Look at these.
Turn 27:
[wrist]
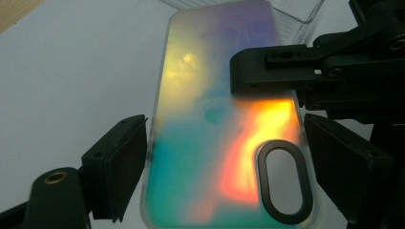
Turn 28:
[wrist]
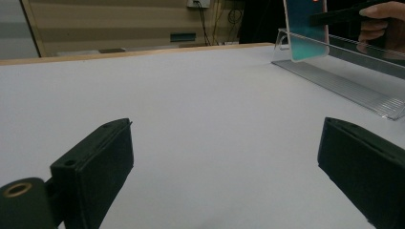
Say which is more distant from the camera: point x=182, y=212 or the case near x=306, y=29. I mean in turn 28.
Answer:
case near x=306, y=29
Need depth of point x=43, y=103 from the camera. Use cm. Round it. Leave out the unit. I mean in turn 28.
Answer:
25
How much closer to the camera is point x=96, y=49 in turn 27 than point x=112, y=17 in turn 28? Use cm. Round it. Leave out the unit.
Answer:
97
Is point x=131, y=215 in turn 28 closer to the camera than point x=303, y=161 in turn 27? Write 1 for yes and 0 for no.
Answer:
0
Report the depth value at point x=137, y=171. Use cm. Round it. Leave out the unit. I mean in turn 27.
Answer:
8
